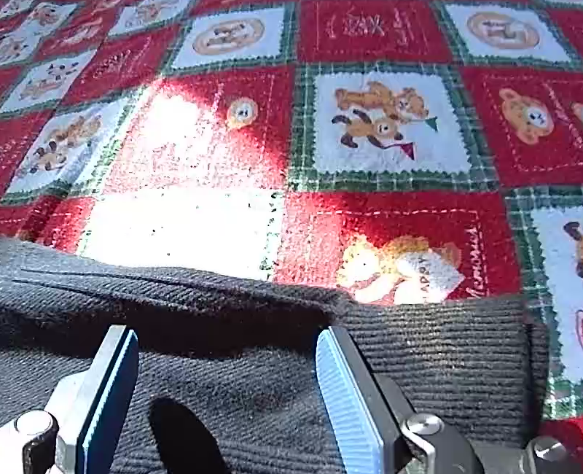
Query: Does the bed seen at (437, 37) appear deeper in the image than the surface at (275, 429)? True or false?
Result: true
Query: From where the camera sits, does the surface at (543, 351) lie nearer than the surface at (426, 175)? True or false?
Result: true
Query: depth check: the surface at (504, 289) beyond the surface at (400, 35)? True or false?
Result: false
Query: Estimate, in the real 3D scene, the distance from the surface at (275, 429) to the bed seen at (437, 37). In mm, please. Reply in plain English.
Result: It comes to 249 mm.
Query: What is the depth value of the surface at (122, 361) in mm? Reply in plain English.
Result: 98 mm.
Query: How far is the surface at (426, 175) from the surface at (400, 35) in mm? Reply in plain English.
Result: Approximately 126 mm.
